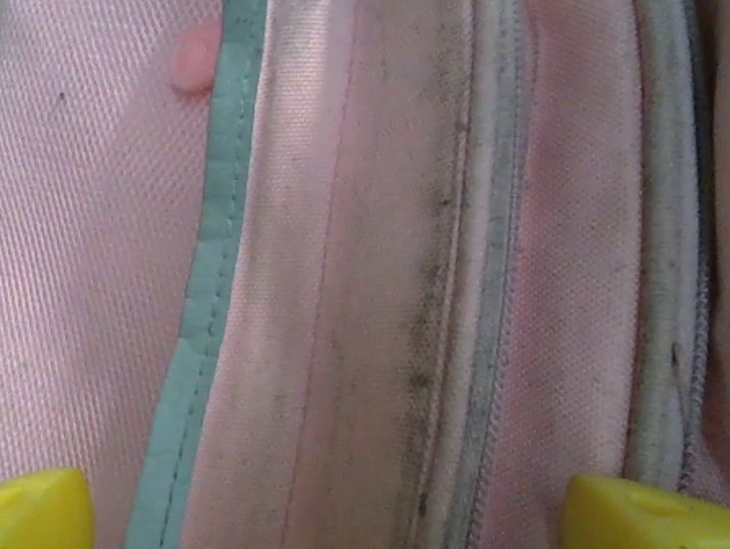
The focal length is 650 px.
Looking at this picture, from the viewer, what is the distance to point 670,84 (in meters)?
0.101

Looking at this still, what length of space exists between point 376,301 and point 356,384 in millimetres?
14

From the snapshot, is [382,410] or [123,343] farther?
[123,343]

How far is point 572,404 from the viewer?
99 millimetres

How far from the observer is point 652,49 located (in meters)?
0.103

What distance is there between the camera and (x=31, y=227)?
0.493ft

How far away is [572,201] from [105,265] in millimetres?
97

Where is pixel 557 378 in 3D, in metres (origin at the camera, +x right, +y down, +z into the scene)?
(0.029, 0.016, 0.101)

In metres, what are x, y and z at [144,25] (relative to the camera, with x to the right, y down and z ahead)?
(-0.050, -0.057, 0.143)

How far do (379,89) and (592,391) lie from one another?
0.060 meters

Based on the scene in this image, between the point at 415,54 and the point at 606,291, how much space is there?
0.049m

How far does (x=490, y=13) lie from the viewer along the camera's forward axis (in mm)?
102

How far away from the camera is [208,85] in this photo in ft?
0.436

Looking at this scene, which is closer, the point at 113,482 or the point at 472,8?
the point at 472,8

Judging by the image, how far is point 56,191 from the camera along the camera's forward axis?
0.149m

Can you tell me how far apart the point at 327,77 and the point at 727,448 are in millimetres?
87

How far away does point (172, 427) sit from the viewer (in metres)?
0.115

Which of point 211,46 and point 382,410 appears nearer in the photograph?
point 382,410

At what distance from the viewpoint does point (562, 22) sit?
0.360 feet

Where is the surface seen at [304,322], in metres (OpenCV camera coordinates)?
(-0.011, 0.009, 0.114)

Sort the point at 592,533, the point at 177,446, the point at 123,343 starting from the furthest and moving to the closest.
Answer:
1. the point at 123,343
2. the point at 177,446
3. the point at 592,533

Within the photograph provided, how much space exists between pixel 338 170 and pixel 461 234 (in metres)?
0.028

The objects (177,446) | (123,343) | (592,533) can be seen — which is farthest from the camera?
(123,343)
